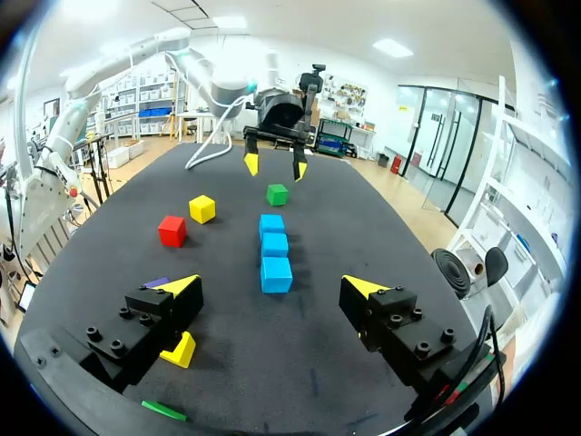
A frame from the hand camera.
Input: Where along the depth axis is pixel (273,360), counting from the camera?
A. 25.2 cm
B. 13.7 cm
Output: B
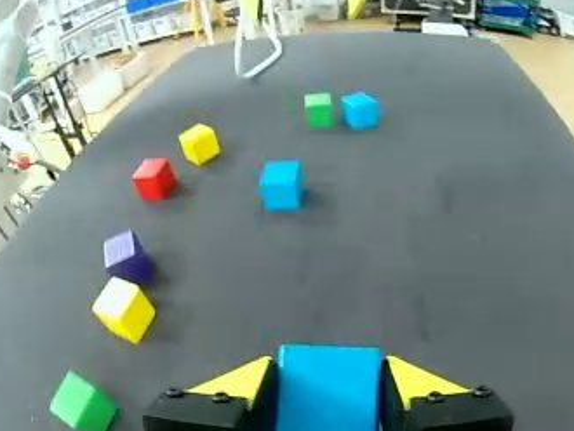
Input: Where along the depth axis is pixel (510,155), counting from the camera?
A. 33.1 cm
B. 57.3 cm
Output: A
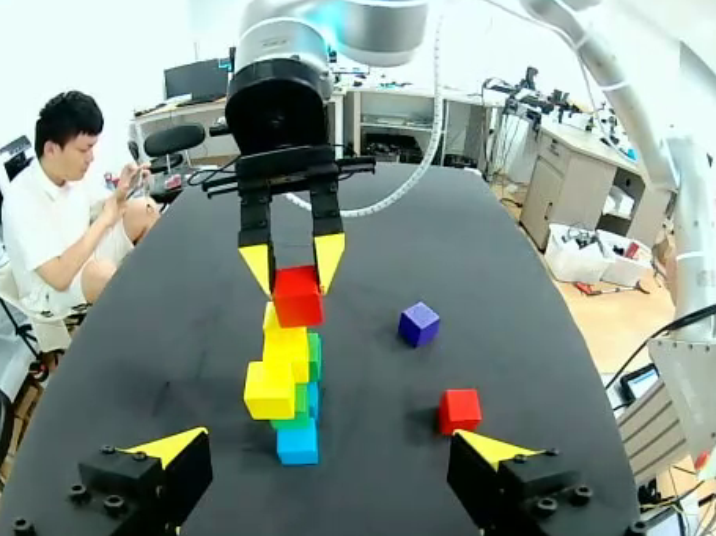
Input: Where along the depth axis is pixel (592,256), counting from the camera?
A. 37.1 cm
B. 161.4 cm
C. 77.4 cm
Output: B
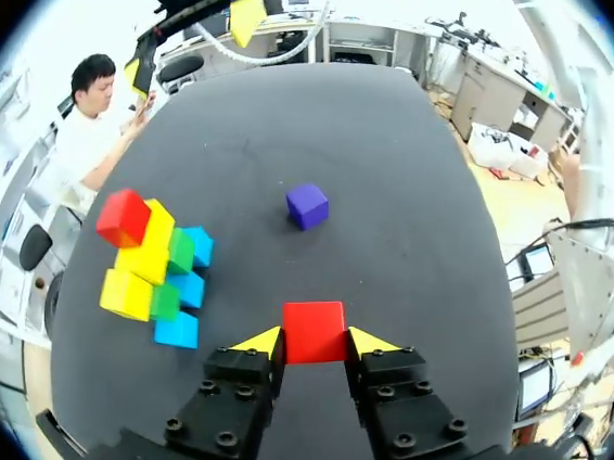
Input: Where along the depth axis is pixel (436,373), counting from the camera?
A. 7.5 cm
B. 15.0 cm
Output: B
